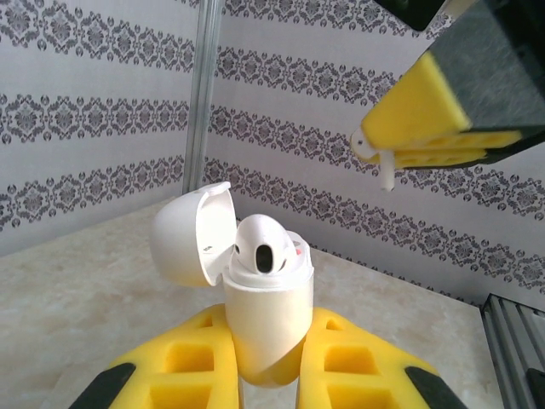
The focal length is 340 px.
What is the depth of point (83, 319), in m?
0.417
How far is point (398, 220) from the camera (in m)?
0.704
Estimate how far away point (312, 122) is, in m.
0.732
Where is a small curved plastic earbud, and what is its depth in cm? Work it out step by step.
Position in the image: (264, 244)
Opposite edges: (240, 263), (282, 226)
Apparent span = sqrt((282 - 240)^2 + (263 - 226)^2) = 56 px
Physical span ≈ 1.2 cm
Depth = focal length * physical span / apparent span = 340 * 1.2 / 56 = 7.3 cm
